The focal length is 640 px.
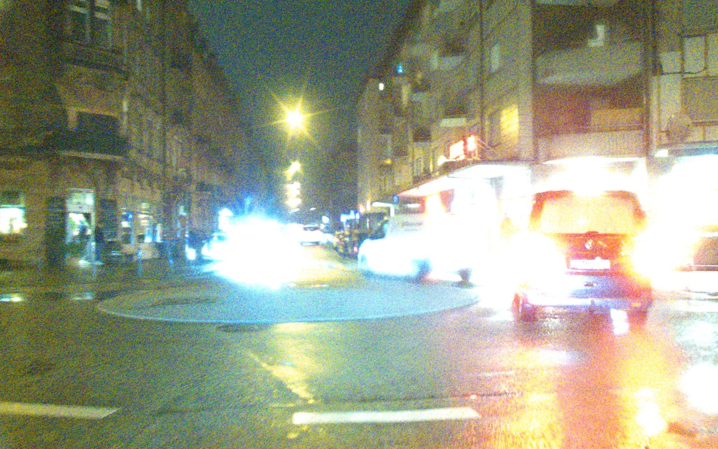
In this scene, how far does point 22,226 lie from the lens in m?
29.0

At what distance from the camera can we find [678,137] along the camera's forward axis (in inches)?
795

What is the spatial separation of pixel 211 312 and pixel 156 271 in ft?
46.8

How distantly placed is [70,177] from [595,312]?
78.6ft

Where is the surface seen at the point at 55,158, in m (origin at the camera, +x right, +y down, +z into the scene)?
(-12.39, -2.58, 26.18)

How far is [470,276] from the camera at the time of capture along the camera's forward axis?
1714cm

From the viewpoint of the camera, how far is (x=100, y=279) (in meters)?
21.3

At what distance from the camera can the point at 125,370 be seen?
6867 mm

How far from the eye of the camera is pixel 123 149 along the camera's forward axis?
27850 mm

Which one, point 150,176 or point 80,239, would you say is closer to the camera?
point 80,239

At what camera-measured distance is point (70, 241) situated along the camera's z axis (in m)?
26.4

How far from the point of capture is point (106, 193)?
92.0 feet

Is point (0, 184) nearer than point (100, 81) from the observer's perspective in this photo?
Yes

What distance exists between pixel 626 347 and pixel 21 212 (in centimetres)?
2486

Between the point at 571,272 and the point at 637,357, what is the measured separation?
169 centimetres

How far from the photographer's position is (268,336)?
880cm

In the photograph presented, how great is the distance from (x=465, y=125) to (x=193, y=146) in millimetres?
25815

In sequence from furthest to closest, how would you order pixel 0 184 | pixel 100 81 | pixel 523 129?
pixel 100 81
pixel 0 184
pixel 523 129

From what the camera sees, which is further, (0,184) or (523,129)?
(0,184)

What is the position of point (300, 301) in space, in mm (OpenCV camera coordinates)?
(-1079, 1360, 11802)

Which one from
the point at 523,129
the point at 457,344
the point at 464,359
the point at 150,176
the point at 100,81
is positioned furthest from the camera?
the point at 150,176

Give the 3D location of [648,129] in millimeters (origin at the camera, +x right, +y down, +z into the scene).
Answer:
(9408, -2947, 20649)

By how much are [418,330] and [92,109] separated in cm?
2221
